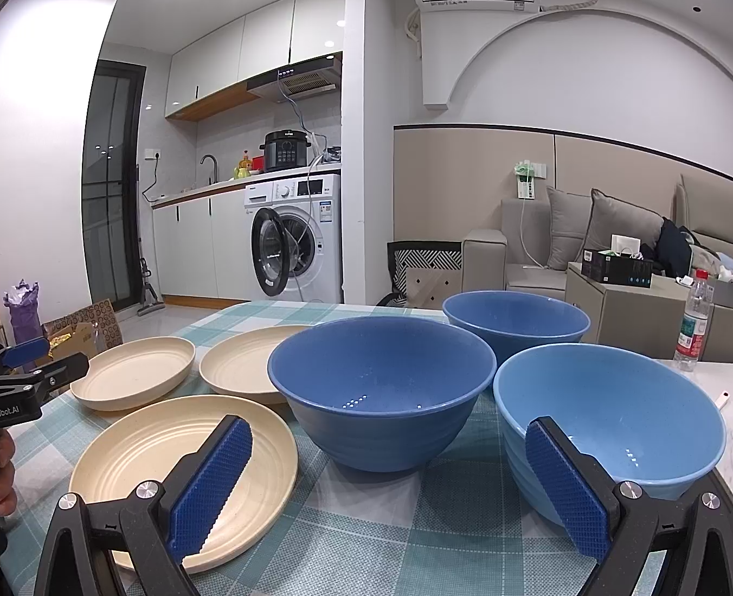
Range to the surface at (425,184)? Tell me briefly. The surface at (425,184) sits 205.3 centimetres from the camera.
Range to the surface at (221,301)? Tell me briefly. The surface at (221,301) sits 229.7 centimetres from the camera.
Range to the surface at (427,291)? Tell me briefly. The surface at (427,291) sits 221.1 centimetres from the camera.
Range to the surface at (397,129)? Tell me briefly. The surface at (397,129) sits 202.3 centimetres from the camera.
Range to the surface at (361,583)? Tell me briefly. The surface at (361,583) sits 13.6 centimetres from the camera.
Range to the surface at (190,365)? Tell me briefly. The surface at (190,365) sits 36.9 centimetres from the camera.
